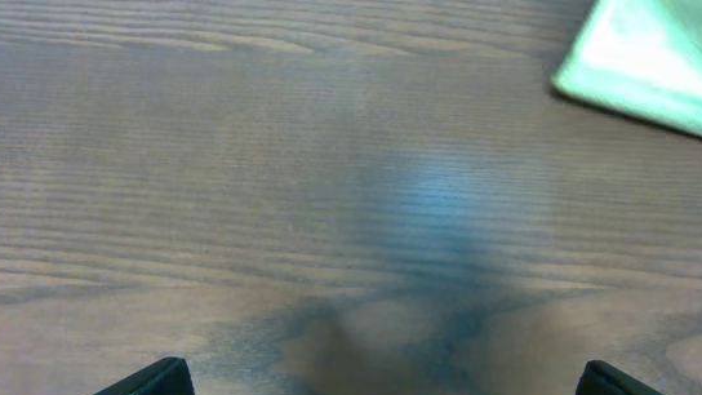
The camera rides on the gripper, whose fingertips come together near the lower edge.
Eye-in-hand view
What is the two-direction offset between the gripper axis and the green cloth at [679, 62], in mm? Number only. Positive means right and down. (213, -51)
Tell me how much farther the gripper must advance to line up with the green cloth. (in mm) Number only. 248
